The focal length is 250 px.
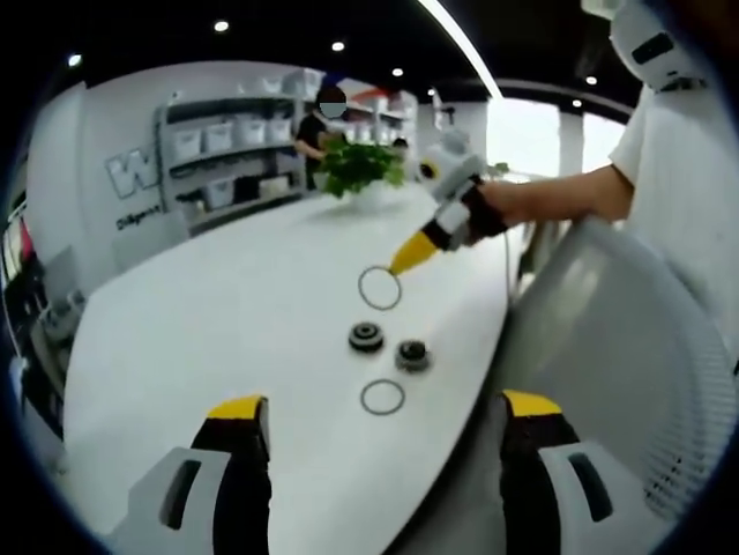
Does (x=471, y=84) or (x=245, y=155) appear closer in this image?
(x=245, y=155)

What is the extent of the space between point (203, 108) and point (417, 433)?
2.64m

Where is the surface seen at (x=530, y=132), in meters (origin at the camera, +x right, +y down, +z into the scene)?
(3.038, -3.026, 3.496)

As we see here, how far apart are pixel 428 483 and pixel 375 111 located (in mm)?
3852

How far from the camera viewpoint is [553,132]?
3206 mm

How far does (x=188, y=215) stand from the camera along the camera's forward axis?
166.0cm

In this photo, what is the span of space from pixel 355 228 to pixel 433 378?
58.8cm

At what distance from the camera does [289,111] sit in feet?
7.37

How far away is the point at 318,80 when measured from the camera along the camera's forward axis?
2.12m

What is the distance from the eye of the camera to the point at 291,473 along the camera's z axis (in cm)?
15.5

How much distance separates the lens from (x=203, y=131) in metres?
1.37

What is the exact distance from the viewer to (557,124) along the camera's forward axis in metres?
3.08

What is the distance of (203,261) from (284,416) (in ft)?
2.00

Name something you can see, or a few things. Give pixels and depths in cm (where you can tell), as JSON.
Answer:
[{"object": "thin black rubber ring", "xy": [379, 289]}, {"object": "plant", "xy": [357, 169], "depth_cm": 82.5}]

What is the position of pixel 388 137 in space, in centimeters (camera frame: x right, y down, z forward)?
(18.0, -249.6, 363.3)

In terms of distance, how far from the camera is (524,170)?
390.3cm

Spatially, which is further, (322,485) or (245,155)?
(245,155)

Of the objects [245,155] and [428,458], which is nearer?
[428,458]
